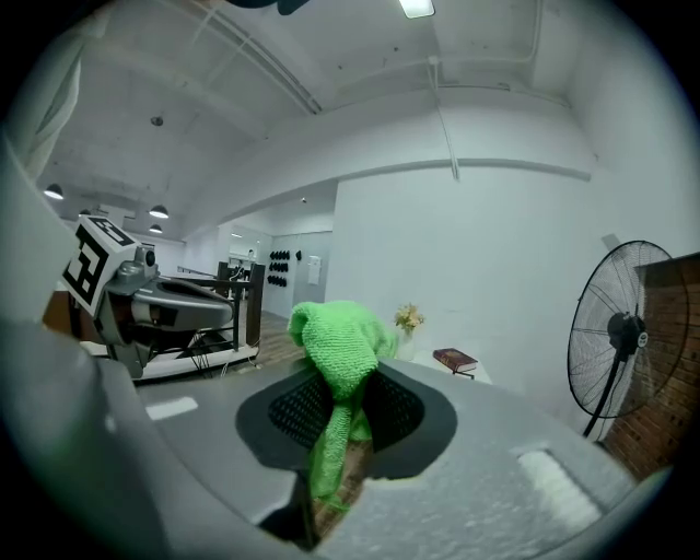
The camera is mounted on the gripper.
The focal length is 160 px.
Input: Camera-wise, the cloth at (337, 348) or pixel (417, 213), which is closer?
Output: The cloth at (337, 348)
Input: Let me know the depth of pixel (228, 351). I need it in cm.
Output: About 175.2 cm
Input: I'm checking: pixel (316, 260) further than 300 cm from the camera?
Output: Yes
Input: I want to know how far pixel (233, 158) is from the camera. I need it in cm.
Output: About 292.9 cm
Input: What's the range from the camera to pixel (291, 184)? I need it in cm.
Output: About 174.5 cm
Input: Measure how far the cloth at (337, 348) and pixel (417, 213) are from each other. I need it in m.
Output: About 1.252 m
